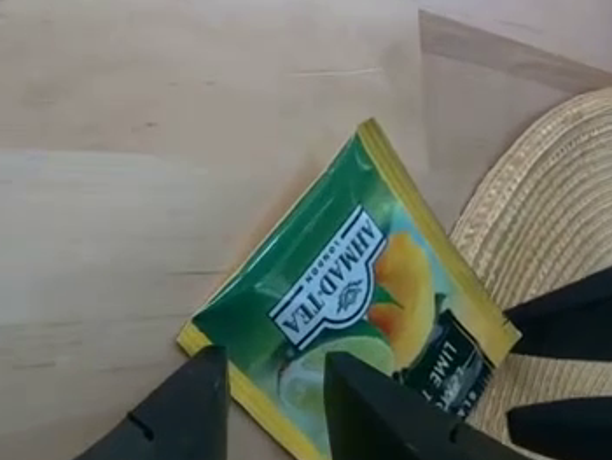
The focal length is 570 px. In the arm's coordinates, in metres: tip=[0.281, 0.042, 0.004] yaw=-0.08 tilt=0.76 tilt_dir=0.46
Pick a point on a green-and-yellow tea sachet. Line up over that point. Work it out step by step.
Green-and-yellow tea sachet: at (362, 296)
Where the gripper would land: (277, 372)
Gap right in the image ≈ 0.021 m
Gap up in the image ≈ 0.015 m
Image right, in the arm's axes = (cos(yaw), sin(yaw)) = (cos(-0.08), sin(-0.08)) = (0.997, -0.080)
Image up, in the arm's axes = (-sin(yaw), cos(yaw)) = (0.080, 0.997)
Move = gap right · image right + gap up · image up = 0.021 · (0.997, -0.080) + 0.015 · (0.080, 0.997) = (0.022, 0.013) m
Target = tip + move = (0.281, 0.042) + (0.022, 0.013) = (0.303, 0.055) m
Length of the move = √(0.022² + 0.013²) = 0.026 m
Lined up before the move (within 0.02 m)? 0.026 ≥ 0.02, so no
